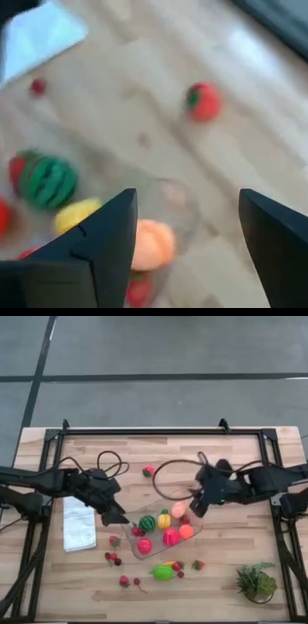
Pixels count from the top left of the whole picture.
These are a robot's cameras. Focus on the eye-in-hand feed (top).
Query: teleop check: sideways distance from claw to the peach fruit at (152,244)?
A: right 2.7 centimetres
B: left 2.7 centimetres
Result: B
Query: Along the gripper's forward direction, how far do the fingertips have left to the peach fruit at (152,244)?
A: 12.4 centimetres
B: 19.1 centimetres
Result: A
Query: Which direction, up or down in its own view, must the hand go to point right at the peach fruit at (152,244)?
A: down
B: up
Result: A
